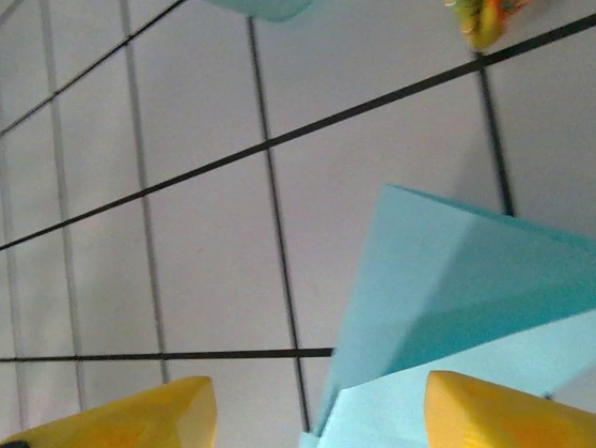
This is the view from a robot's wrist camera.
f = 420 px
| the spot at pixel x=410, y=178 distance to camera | 0.165 meters |
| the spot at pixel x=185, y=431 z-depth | 0.074 meters |
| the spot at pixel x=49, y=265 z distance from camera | 0.332 meters |
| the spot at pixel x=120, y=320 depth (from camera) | 0.276 meters |
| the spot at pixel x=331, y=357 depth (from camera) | 0.183 meters |
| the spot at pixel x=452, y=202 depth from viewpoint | 0.154 meters |
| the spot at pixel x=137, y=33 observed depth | 0.273 meters |
